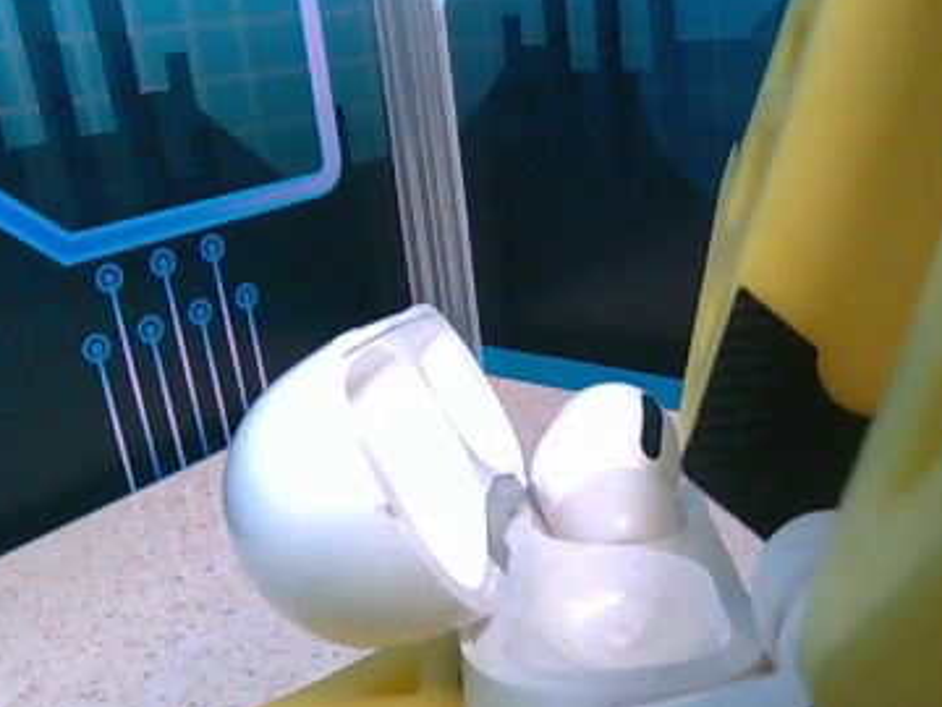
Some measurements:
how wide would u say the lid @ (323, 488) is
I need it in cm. 2.3
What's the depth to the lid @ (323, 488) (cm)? 6.8
